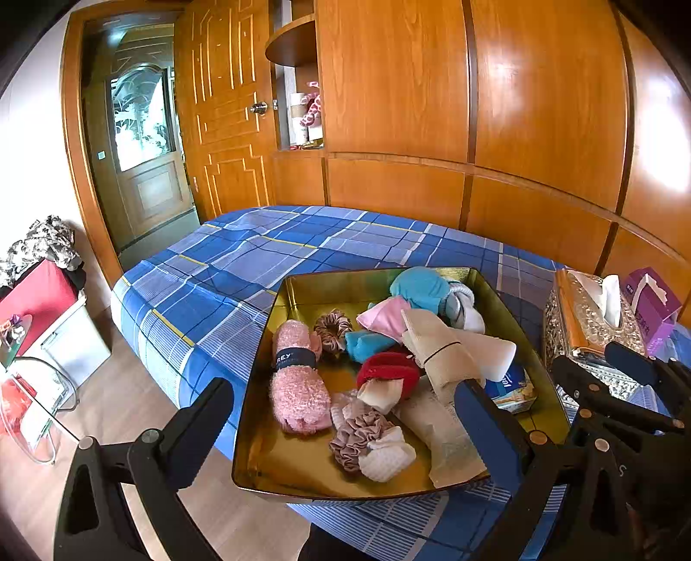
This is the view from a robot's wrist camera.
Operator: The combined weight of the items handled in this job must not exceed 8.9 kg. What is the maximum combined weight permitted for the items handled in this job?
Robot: 8.9 kg
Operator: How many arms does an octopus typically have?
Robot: An octopus typically has eight arms.
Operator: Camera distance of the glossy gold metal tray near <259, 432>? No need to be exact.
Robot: about 22 cm
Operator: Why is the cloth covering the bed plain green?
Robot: The cloth is not plain green; it is blue with a checked pattern.
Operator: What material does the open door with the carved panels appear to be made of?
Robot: The door appears to be made of wood.
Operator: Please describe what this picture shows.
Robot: A robotic or hand-held gripper is positioned near a shiny tray of assorted rolled cloths and scrunchies on a bed, in a room with wooden panelling and an open door.
